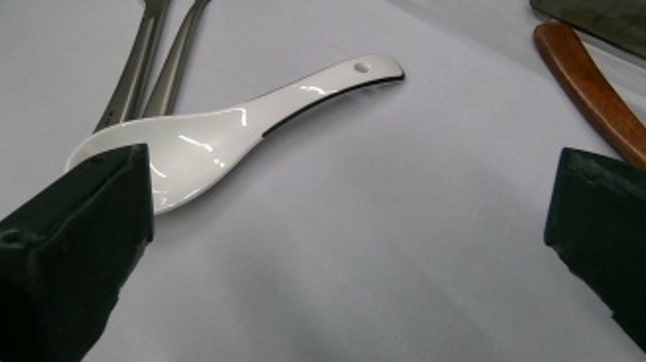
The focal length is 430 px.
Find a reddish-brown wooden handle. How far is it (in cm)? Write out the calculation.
Location: (599, 103)
Opposite edges: (602, 134), (631, 110)
Apparent size = sqrt((631 - 602)**2 + (134 - 110)**2) = 38 px
Physical size ~ 1.4 cm
Distance = focal length * physical size / apparent size = 430 * 1.4 / 38 = 15.8 cm
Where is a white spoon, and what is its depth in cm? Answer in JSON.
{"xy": [199, 142], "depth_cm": 15.9}
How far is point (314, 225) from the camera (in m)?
0.14
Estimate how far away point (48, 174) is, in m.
0.17
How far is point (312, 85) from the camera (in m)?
0.17
